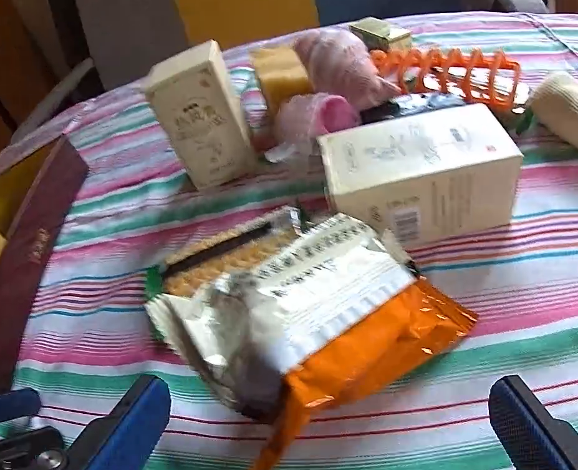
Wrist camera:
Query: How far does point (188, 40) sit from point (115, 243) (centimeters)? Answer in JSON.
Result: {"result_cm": 90.0}
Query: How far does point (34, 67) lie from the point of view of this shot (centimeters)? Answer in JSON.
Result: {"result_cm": 127.8}
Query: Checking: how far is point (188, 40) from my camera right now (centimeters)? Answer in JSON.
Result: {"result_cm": 97.3}
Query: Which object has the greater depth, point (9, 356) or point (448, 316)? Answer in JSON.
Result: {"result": "point (9, 356)"}
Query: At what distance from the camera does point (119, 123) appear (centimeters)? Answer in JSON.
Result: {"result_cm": 44.8}
